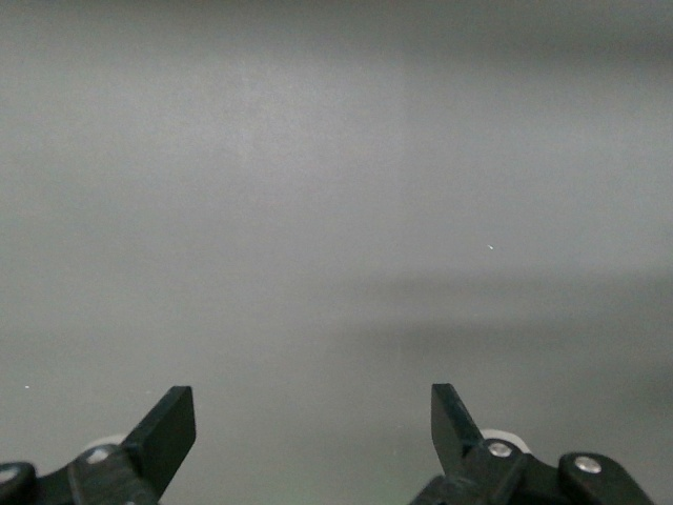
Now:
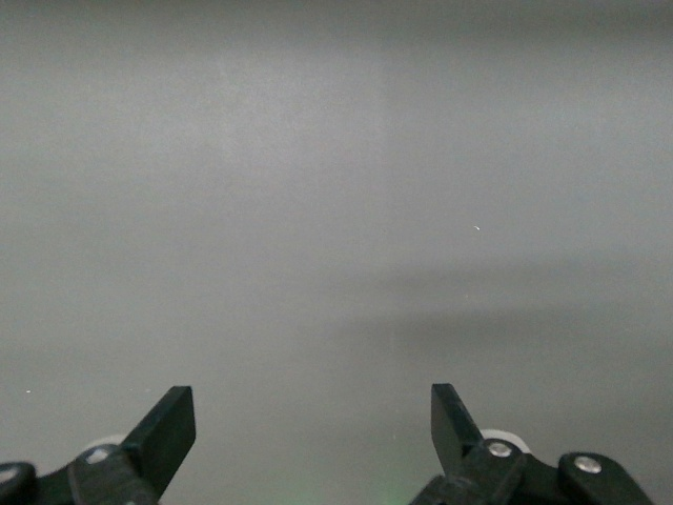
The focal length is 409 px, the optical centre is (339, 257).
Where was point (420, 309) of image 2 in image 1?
[427, 324]
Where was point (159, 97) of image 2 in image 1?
[178, 98]
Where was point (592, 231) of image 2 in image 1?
[603, 255]
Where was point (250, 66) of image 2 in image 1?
[272, 73]
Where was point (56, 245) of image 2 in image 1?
[65, 241]
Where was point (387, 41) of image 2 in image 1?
[410, 56]
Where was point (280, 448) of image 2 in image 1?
[279, 456]
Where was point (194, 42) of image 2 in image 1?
[216, 46]
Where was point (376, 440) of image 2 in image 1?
[377, 452]
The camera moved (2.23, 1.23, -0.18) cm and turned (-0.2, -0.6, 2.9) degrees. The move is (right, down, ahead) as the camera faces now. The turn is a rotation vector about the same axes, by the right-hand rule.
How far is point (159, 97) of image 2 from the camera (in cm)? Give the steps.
In image 1: (178, 98)
Lens distortion: small
Corrected for the turn = (178, 98) rotated by (0.2, 0.6, -2.9) degrees = (175, 105)
Parallax in x = 175 - 159 = 16 px
Pixels from centre = 175 - 339 = -164 px
Depth = (focal length × move right - pixels from centre × move ahead) / parallax = (409 × 2.23 - (-164) × (-0.18)) / 16 = (912.07 - 29.52) / 16 = 882.55 / 16 = 55.2 cm
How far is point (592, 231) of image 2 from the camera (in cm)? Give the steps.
In image 1: (603, 255)
Lens distortion: small
Corrected for the turn = (603, 255) rotated by (0.2, 0.6, -2.9) degrees = (609, 240)
Parallax in x = 609 - 592 = 17 px
Pixels from centre = 609 - 339 = 270 px
Depth = (focal length × move right - pixels from centre × move ahead) / parallax = (409 × 2.23 - 270 × (-0.18)) / 17 = (912.07 - (-48.6)) / 17 = 960.67 / 17 = 56.5 cm
